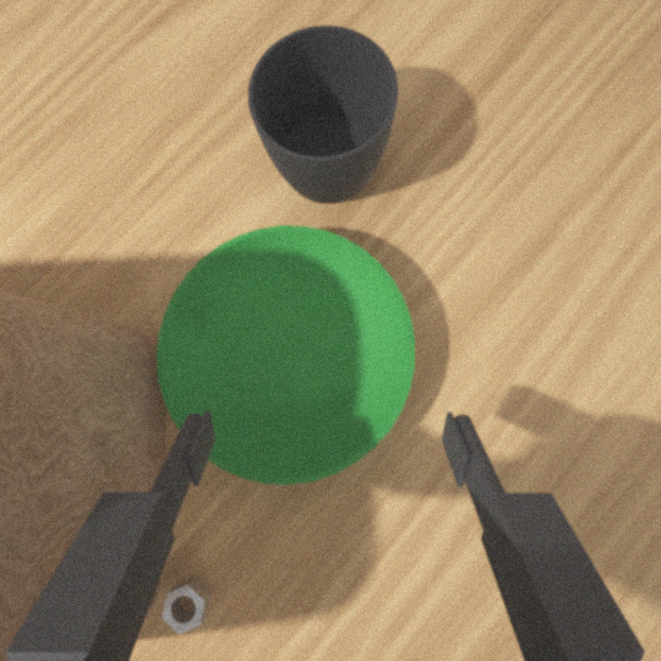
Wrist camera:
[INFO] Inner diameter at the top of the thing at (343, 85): 6.5 centimeters
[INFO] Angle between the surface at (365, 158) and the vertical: 2 degrees
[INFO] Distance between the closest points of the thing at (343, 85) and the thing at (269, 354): 2.0 centimeters
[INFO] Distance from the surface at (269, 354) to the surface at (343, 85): 15.2 centimeters
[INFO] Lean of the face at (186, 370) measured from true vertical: 47 degrees
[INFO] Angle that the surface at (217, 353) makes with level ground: 19 degrees
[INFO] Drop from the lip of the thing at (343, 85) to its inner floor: 5.0 centimeters
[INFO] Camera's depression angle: 81 degrees
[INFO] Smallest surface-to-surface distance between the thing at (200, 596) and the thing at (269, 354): 6.2 centimeters
